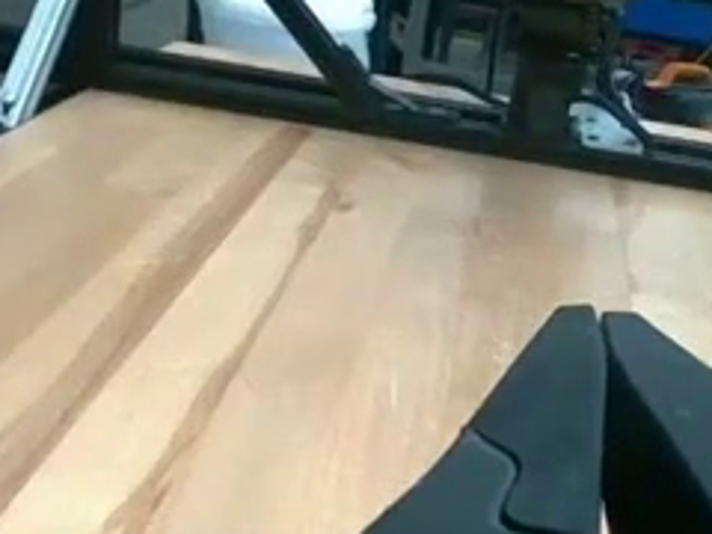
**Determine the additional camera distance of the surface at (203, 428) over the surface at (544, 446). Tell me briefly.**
Measured from the camera, the surface at (203, 428) sits behind the surface at (544, 446) by 331 mm.

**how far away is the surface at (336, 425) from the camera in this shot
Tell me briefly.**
The surface at (336, 425) has a depth from the camera of 411 mm.

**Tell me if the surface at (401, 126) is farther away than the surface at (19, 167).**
Yes.

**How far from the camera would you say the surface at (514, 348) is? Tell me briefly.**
The surface at (514, 348) sits 481 mm from the camera.

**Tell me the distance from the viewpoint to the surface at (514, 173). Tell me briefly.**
In this image, the depth of the surface at (514, 173) is roughly 721 mm.

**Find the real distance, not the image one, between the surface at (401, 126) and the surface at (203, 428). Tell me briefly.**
Straight-line distance, the surface at (401, 126) to the surface at (203, 428): 414 mm.

